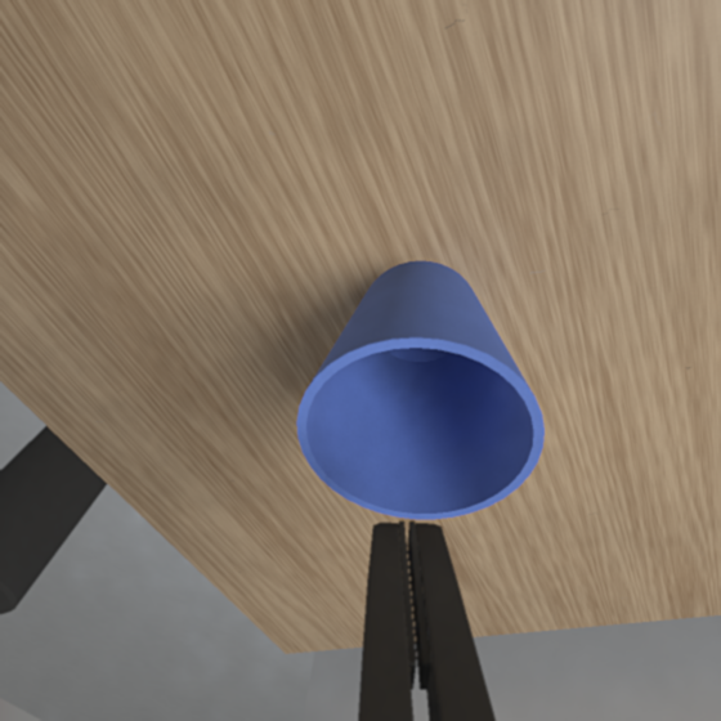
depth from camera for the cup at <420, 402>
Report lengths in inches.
It's about 7.7 in away.
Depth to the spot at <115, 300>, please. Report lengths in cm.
It's 22.1 cm away.
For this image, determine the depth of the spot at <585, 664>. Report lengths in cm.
Roughly 37.2 cm.
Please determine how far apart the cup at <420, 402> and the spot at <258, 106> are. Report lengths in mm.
Estimated: 132 mm.
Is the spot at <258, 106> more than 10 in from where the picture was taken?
nope
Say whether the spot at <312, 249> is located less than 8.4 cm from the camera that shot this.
nope
